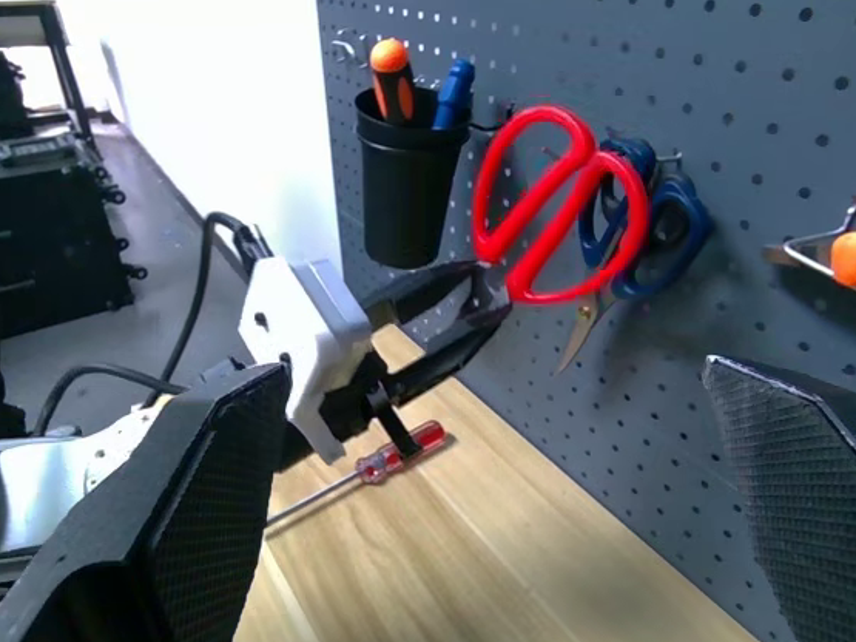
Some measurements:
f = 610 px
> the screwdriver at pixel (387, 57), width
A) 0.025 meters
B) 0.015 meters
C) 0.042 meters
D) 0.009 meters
A
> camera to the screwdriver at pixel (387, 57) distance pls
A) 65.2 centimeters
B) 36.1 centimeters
B
